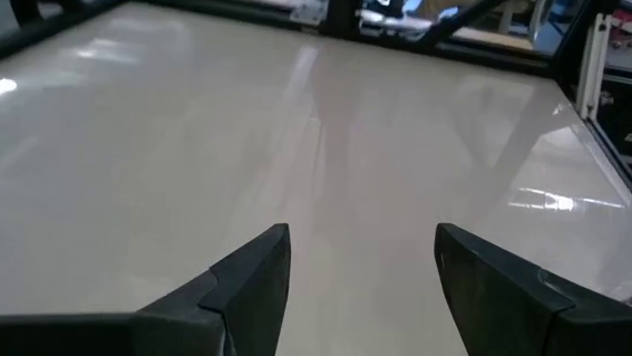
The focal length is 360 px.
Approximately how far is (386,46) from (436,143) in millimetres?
255

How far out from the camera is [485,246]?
8.6 centimetres

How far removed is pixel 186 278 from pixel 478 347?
0.21 meters

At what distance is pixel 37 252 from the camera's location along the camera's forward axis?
0.825 feet

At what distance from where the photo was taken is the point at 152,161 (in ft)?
1.08

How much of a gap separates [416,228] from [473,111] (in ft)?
0.78

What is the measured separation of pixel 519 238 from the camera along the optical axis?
30.5 cm

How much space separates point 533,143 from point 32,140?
525mm

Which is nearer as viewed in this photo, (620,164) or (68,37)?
(620,164)

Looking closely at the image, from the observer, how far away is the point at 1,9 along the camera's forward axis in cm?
51.8

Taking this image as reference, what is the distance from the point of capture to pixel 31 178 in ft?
0.99

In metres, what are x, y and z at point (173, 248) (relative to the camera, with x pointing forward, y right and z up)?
(0.265, -0.103, -0.051)

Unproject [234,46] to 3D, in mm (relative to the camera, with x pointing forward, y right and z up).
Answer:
(526, -117, 190)

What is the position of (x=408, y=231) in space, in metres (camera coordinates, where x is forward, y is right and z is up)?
(0.299, 0.077, -0.045)

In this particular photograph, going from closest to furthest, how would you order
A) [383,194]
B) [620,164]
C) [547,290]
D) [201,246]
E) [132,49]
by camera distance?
[547,290] < [201,246] < [383,194] < [620,164] < [132,49]

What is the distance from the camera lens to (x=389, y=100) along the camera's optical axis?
45.6cm

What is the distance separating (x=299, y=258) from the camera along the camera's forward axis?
26.9 cm

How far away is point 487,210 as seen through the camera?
0.33 metres

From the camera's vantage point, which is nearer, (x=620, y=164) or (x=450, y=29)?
(x=620, y=164)

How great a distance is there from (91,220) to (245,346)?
25.8 centimetres

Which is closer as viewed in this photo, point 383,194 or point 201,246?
point 201,246

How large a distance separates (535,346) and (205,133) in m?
0.35

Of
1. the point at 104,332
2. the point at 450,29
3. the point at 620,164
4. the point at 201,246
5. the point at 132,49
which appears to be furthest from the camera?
the point at 450,29
